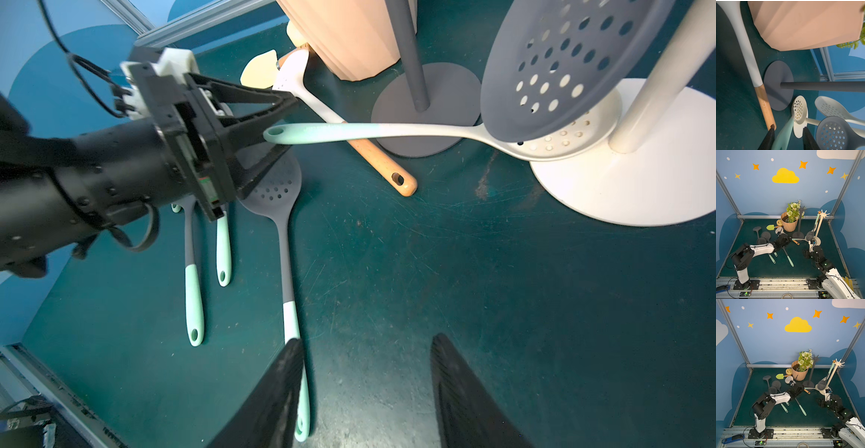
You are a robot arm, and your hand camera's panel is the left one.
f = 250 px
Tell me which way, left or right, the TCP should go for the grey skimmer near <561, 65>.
right
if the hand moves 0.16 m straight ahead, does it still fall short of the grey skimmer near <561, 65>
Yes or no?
No
